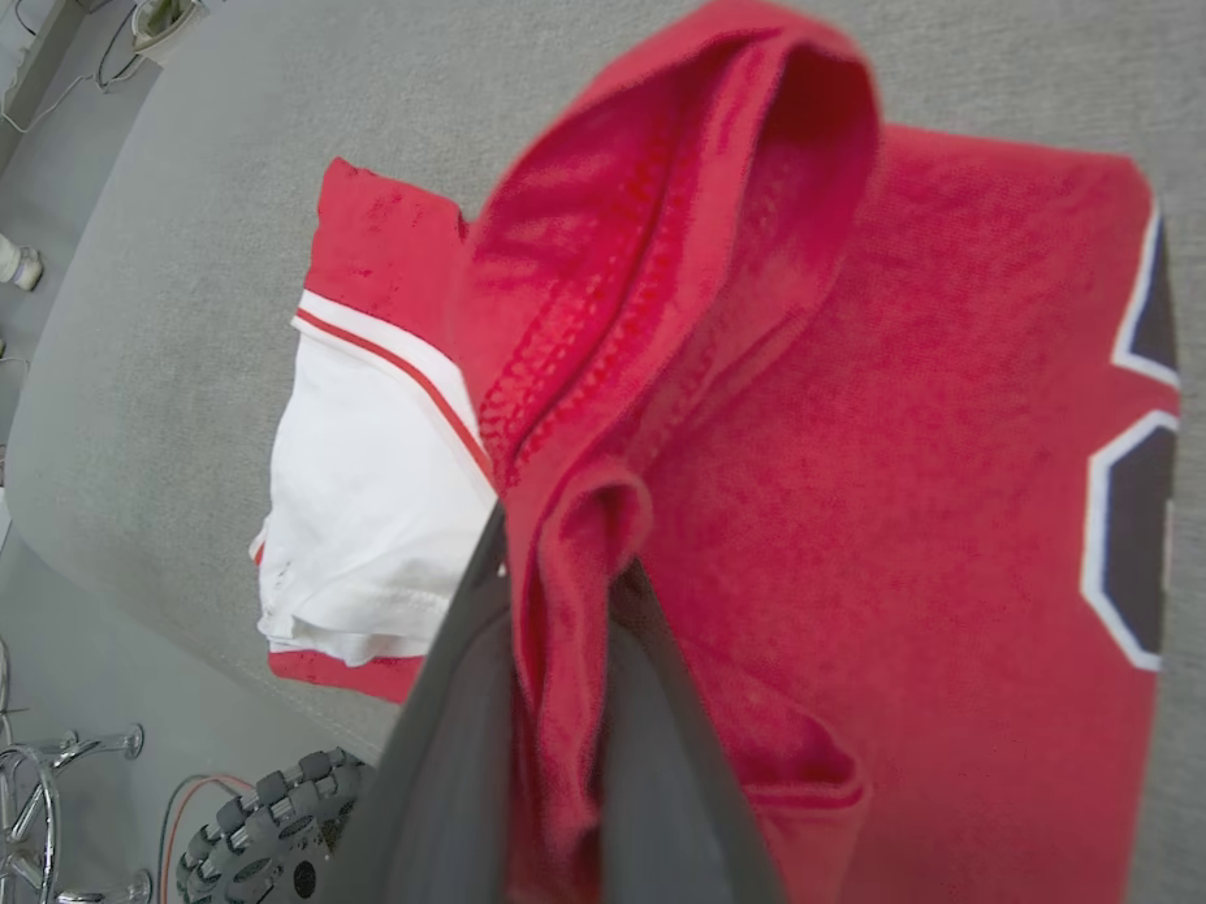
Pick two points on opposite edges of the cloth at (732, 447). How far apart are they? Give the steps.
Real size ≈ 25.4 cm
Endpoints: (275, 447), (1178, 447)
Size in pixels = 1178 − 275 = 903 px
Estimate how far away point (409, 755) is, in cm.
6.2
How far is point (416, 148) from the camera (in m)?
0.29
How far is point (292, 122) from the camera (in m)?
0.36
